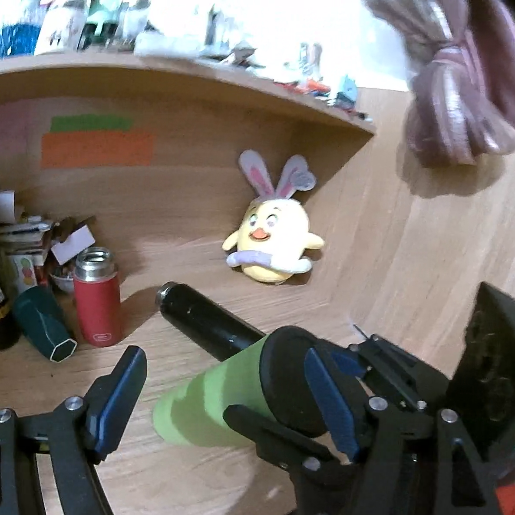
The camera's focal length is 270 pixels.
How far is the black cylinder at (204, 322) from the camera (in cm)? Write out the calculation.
Real size ≈ 5.9 cm
Edges: (193, 340), (217, 304)
Size in pixels = √((217 - 193)² + (340 - 304)²) = 43 px
Distance = focal length × real size / size in pixels = 270 × 5.9 / 43 = 37.0 cm
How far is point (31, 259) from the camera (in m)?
0.309
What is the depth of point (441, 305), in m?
0.323
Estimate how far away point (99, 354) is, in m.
0.327
